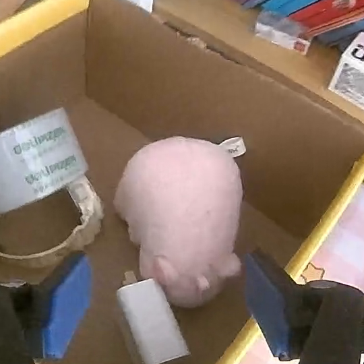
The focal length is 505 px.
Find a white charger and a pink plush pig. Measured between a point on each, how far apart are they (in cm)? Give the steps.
White charger: pixel (151, 323), depth ≈ 26.3 cm
Pink plush pig: pixel (181, 205), depth ≈ 28.9 cm
Difference across the image ≈ 6.5 cm
Depth difference = 28.9 - 26.3 = 2.6 cm
Distance = sqrt(difference across the image^2 + depth difference^2) = sqrt(6.5^2 + 2.6^2) = 7.0 cm
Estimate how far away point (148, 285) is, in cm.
27.5
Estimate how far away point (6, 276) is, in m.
0.313
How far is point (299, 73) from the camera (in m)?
0.432
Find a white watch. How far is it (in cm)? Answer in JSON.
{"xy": [46, 243], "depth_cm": 33.2}
